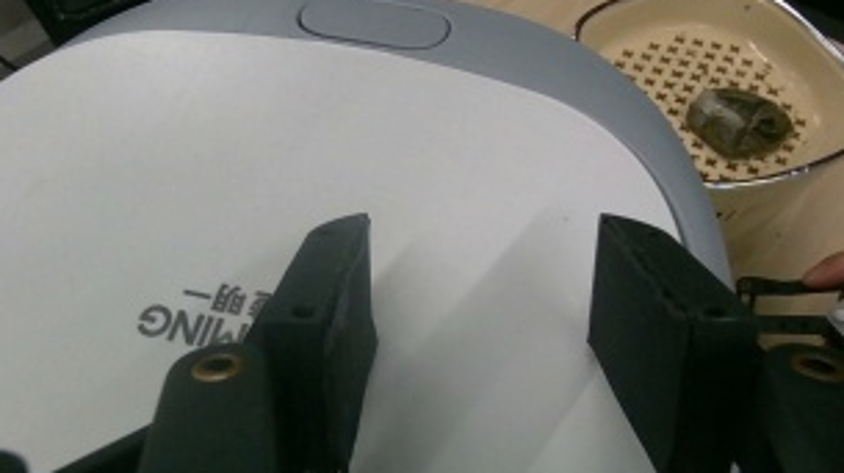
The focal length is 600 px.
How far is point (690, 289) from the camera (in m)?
0.07
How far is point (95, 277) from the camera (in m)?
0.13
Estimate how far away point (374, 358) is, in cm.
10.0
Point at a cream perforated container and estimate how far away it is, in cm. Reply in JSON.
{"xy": [695, 34], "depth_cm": 37.4}
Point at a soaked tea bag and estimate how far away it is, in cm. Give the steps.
Pixel: (737, 120)
Edges: (693, 100), (779, 144)
Apparent span = sqrt((779 - 693)**2 + (144 - 100)**2) = 97 px
Real span ~ 5.1 cm
Depth = focal length * real span / apparent span = 600 * 5.1 / 97 = 31.5 cm
